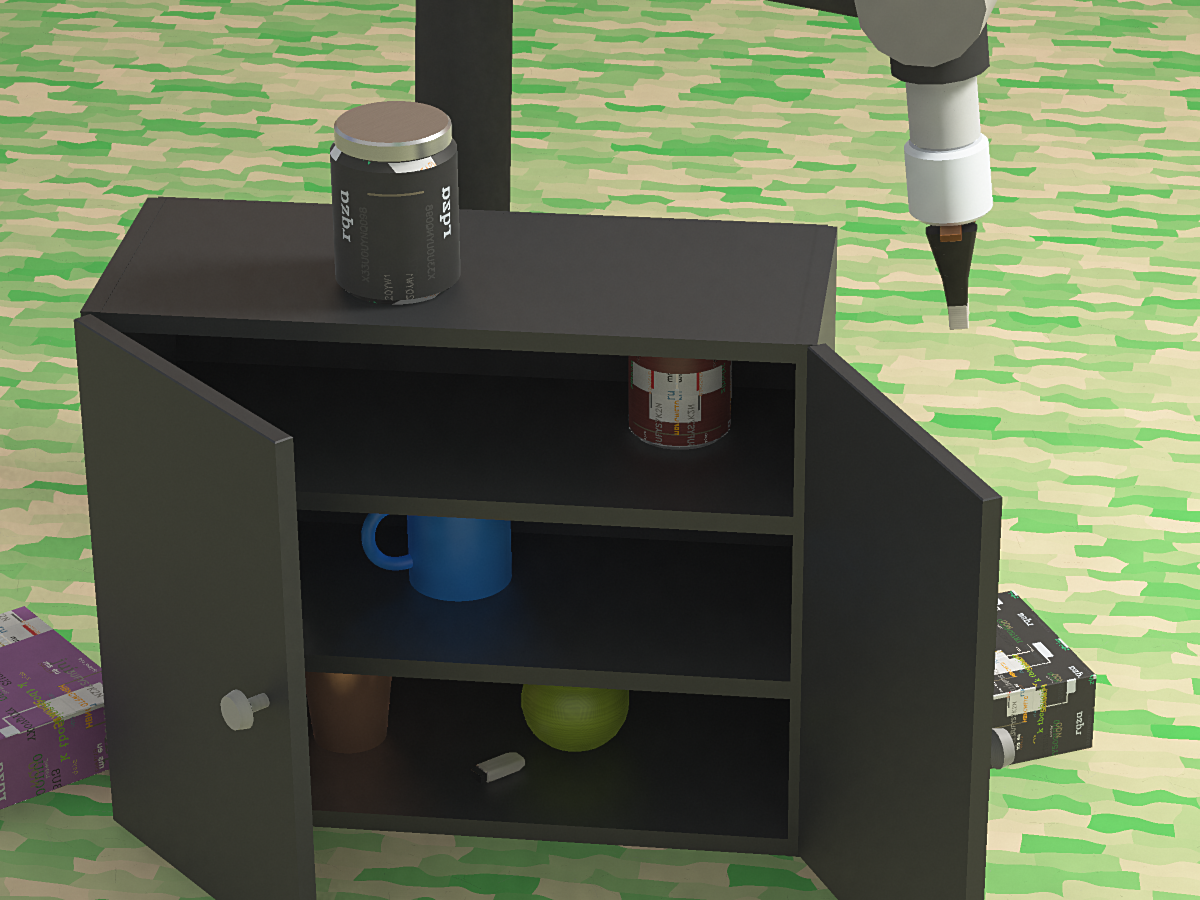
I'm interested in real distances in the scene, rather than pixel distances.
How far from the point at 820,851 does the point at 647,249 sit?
448 mm

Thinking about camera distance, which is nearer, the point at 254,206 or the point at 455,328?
the point at 455,328

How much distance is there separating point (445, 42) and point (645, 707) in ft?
1.783

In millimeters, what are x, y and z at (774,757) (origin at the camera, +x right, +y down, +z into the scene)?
(131, 231, 2810)

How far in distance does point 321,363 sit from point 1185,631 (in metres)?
0.738

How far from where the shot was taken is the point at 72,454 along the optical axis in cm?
330.0

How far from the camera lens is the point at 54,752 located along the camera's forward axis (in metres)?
2.791

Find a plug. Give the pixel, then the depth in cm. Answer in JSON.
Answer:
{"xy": [497, 767], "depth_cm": 278.2}

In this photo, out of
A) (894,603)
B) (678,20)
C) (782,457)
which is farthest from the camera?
(678,20)

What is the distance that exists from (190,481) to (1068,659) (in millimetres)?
723

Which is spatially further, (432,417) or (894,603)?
(432,417)

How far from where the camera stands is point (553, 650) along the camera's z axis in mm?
2692

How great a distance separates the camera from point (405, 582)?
278.4 centimetres

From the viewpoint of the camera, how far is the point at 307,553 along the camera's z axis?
2.826 meters

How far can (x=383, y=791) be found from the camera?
2.772 meters

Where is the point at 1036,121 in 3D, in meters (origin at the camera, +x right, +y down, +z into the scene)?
(0.465, -0.350, 3.980)

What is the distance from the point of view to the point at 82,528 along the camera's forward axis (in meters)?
3.176

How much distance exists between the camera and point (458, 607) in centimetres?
274.9
